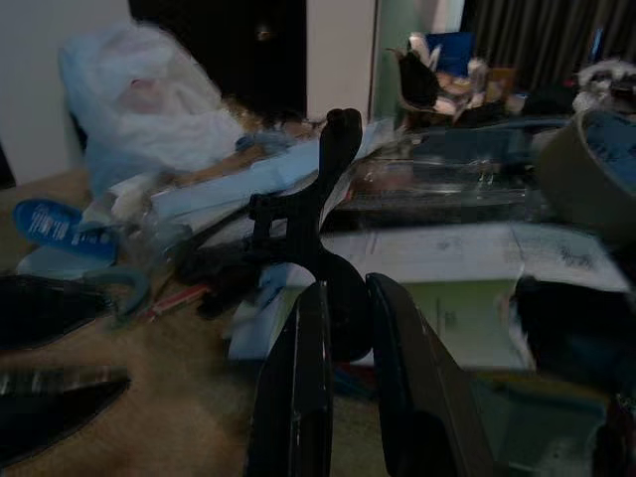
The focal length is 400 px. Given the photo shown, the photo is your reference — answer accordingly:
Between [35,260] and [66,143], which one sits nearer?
[35,260]

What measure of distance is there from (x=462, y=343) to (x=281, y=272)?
90 mm

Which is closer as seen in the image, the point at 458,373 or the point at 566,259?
the point at 458,373

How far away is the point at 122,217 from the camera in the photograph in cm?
31.4

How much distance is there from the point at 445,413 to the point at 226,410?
0.163 m

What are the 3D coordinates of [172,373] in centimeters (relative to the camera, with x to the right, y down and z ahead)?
(-8.1, 7.8, 22.5)

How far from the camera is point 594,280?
164mm

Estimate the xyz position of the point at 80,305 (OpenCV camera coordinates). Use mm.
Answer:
(-92, 28, 158)

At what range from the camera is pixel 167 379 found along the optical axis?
22.2cm

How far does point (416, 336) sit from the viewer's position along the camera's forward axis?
80 mm

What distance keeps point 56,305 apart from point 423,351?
0.144 metres

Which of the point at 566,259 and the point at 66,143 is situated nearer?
the point at 566,259

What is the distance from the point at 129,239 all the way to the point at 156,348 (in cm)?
10.8

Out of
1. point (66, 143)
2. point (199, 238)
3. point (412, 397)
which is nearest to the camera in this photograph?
point (412, 397)

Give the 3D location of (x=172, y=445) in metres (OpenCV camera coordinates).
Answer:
(-0.067, 0.098, 0.187)

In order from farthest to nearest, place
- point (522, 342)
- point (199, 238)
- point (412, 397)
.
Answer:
point (199, 238) → point (522, 342) → point (412, 397)

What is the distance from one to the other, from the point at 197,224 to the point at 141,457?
5.14 inches

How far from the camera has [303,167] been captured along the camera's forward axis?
259mm

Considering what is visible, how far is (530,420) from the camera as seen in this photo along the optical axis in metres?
0.166

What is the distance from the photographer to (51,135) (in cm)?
80.4

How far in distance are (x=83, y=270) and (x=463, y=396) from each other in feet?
1.037

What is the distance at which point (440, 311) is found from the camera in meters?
0.166

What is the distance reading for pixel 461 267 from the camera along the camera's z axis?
184mm
